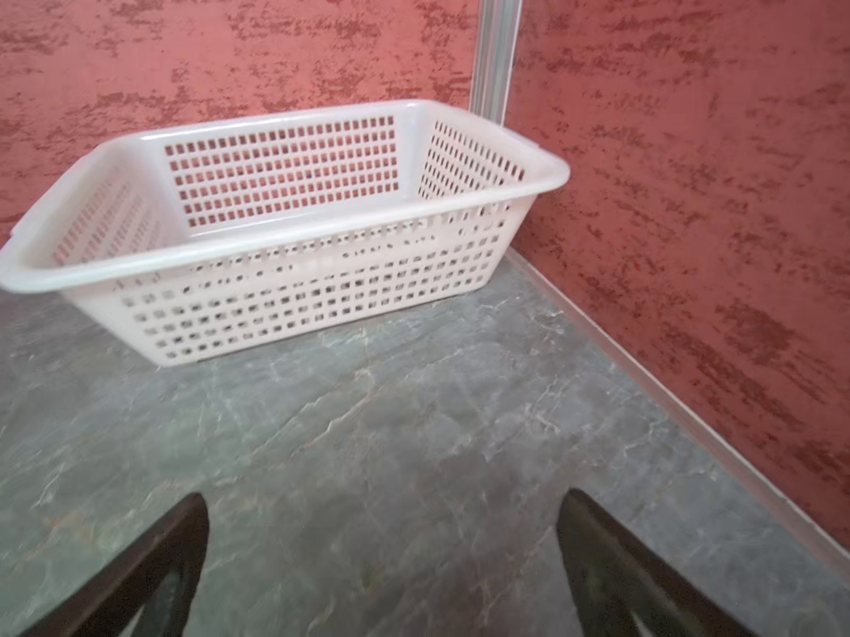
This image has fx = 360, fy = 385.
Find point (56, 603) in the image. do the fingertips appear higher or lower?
higher
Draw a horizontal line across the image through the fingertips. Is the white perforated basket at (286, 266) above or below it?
above
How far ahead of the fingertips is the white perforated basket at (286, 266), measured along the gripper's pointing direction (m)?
approx. 0.144 metres
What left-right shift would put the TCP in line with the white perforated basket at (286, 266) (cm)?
5.3 centimetres to the left
